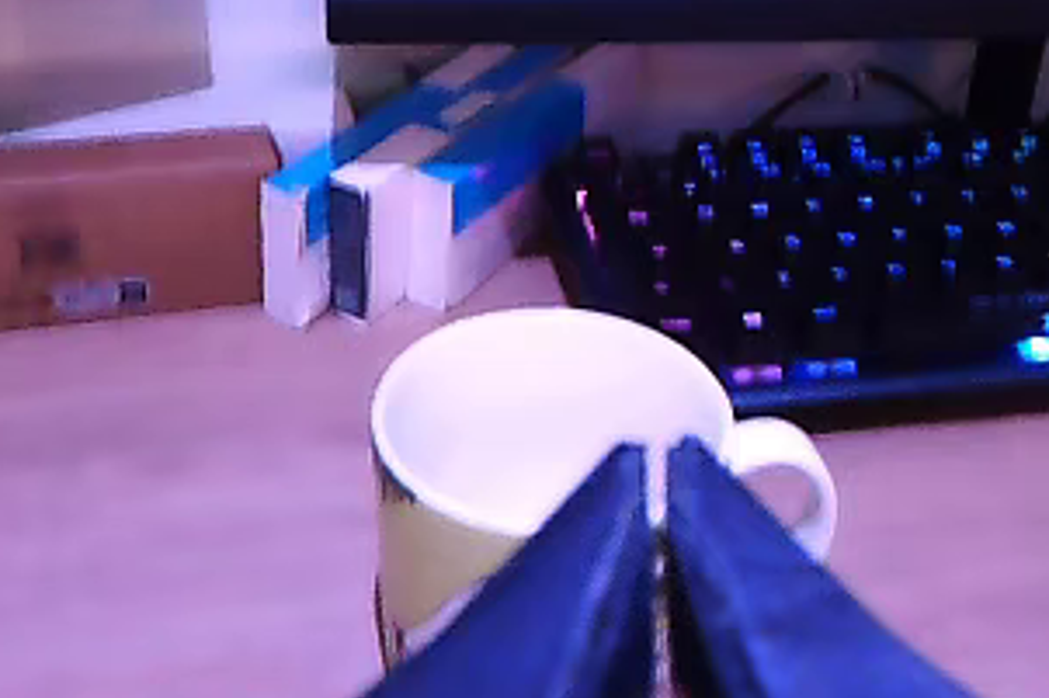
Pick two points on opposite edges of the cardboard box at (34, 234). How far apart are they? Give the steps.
Physical span ~ 5.7 cm
Endpoints: (25, 147), (44, 323)
Span in the image = sqrt((44 - 25)**2 + (323 - 147)**2) = 177 px
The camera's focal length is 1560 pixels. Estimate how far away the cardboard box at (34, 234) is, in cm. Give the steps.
Distance from the camera = focal length * physical span / span in the image = 1560 * 5.7 / 177 = 50.2 cm
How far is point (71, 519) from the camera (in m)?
0.427
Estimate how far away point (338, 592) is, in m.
0.409
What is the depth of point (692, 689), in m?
0.105
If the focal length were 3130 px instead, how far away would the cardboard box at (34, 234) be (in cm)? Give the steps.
Distance from the camera = focal length * physical span / span in the image = 3130 * 5.7 / 177 = 100.8 cm
